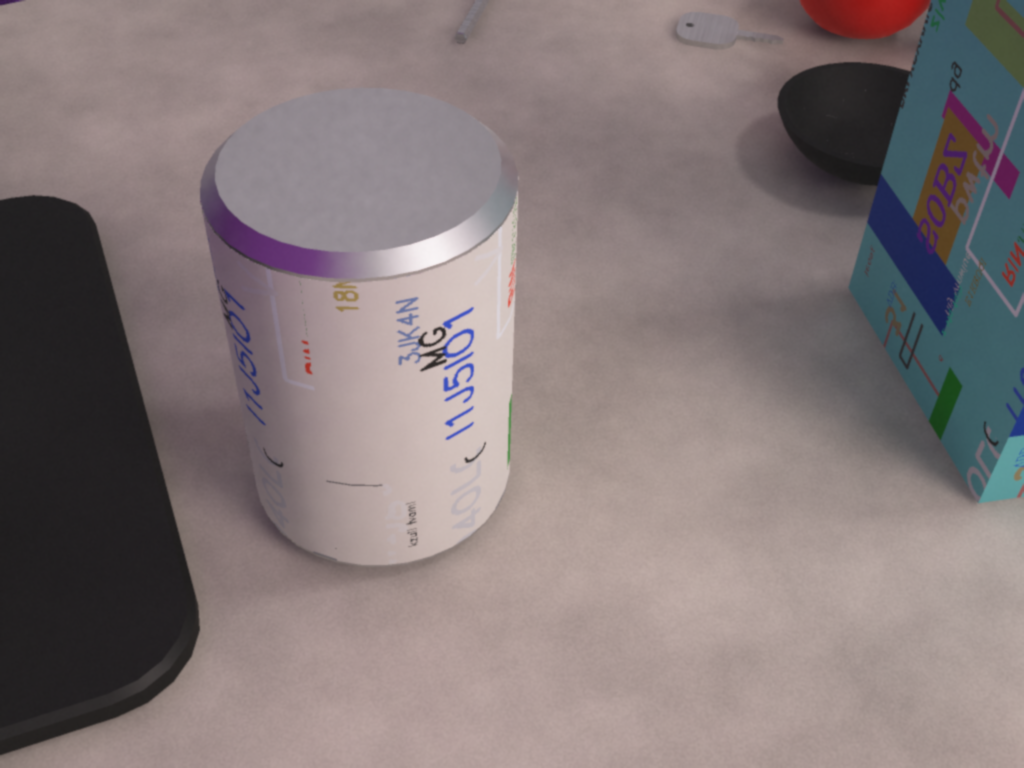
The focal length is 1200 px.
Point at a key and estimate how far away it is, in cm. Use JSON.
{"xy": [716, 31], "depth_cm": 54.3}
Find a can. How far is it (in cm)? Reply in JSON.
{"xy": [369, 317], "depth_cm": 26.3}
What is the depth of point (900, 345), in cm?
38.7
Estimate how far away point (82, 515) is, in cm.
33.0
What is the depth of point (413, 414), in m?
0.288
